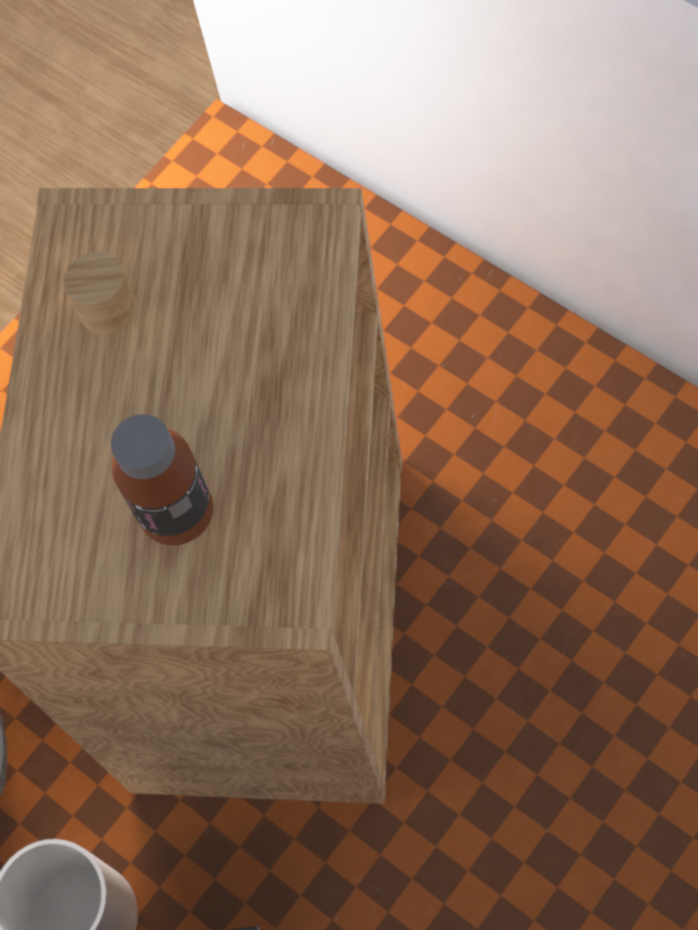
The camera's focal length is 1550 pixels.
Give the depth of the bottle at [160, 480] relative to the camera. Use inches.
30.9 inches
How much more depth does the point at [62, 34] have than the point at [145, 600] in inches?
61.0 inches
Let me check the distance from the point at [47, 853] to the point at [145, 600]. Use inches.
14.5 inches
